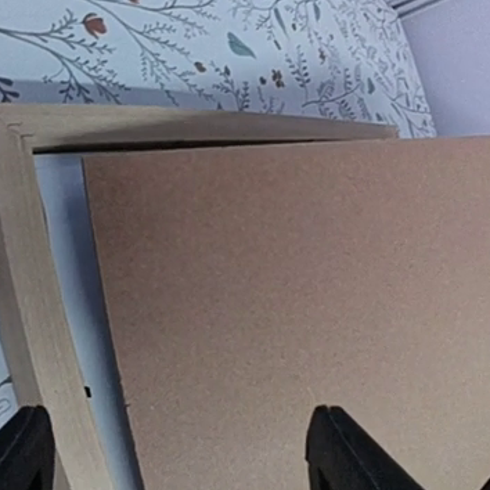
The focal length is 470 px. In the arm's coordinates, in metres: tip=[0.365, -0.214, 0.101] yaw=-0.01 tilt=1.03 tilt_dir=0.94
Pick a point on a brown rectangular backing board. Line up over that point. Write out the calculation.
Brown rectangular backing board: at (287, 278)
Going straight down, the gripper lands at: (1, 389)
Gap right in the picture ≈ 0.108 m
Gap up in the picture ≈ 0.050 m
Picture right, in the arm's axes = (cos(yaw), sin(yaw)) = (cos(-0.01), sin(-0.01)) = (1.000, -0.010)
Picture up, in the arm's axes = (-sin(yaw), cos(yaw)) = (0.010, 1.000)
Move = gap right × picture right + gap up × picture up = 0.108 × (1.000, -0.010) + 0.050 × (0.010, 1.000) = (0.108, 0.049) m
New position = tip + move = (0.365, -0.214) + (0.108, 0.049) = (0.473, -0.165) m
Distance to move = √(0.108² + 0.049²) = 0.119 m
Lined up before the move (within 0.02 m)? 0.119 ≥ 0.02, so no
